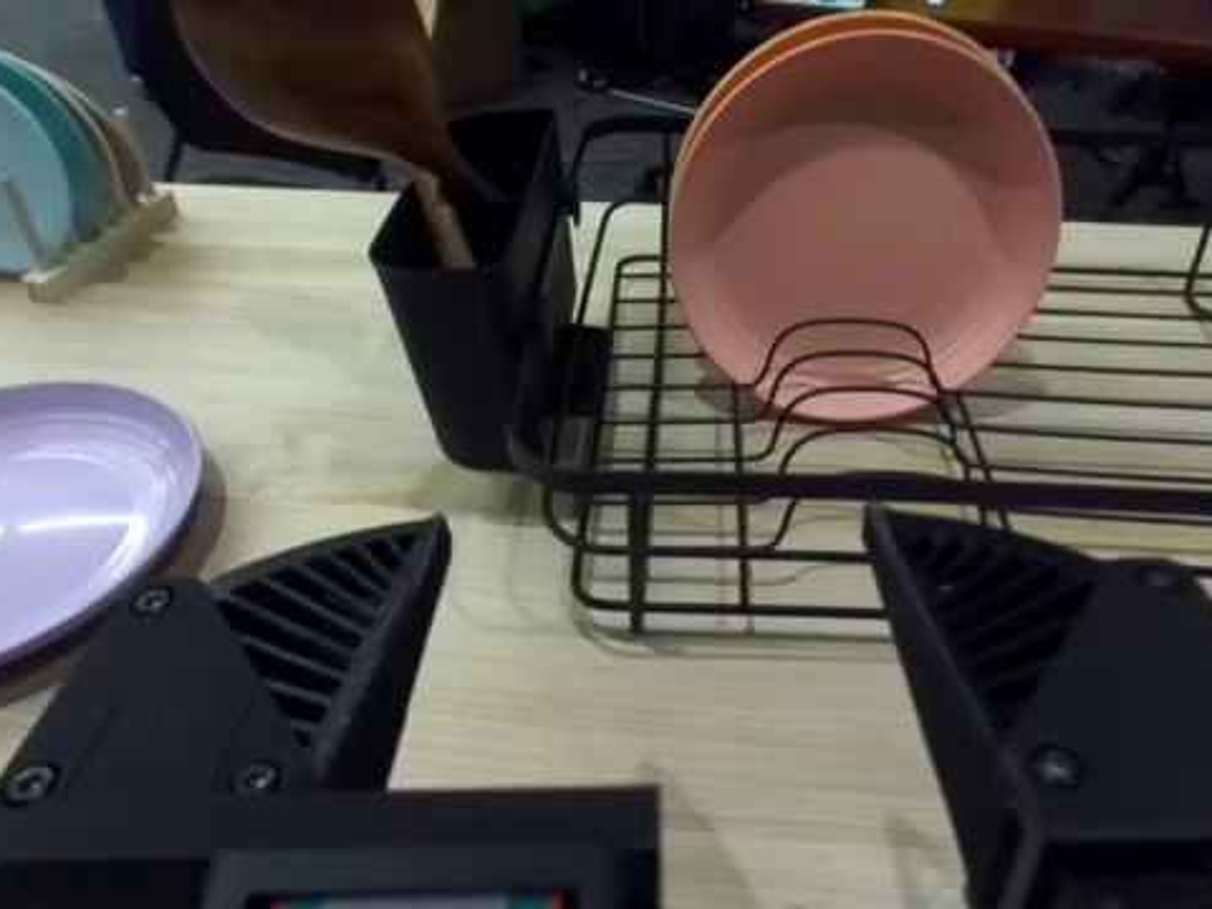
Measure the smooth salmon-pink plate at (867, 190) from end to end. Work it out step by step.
True span ≈ 17.1 cm
Edges: (755, 391), (978, 57)
Span in the image = √((978 - 755)² + (391 - 57)²) = 402 px
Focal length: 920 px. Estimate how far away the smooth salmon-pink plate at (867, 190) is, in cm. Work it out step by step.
Depth = focal length · true span / span in the image = 920 · 17.1 / 402 = 39.1 cm
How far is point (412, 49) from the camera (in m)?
0.30
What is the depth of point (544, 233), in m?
0.39
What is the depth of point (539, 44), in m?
3.48
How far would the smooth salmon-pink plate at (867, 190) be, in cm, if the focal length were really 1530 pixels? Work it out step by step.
Depth = focal length · true span / span in the image = 1530 · 17.1 / 402 = 65.1 cm
